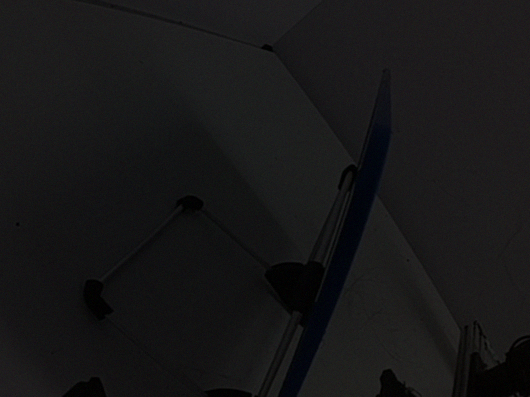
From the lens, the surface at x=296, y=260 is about 17.4 inches away.
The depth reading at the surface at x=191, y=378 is 10.1 inches.
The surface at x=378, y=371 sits 17.3 inches from the camera.
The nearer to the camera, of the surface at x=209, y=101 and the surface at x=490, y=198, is the surface at x=209, y=101.
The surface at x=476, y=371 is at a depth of 25.4 inches.
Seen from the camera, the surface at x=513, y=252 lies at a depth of 28.6 inches.
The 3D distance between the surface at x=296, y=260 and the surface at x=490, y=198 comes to 20.0 inches.
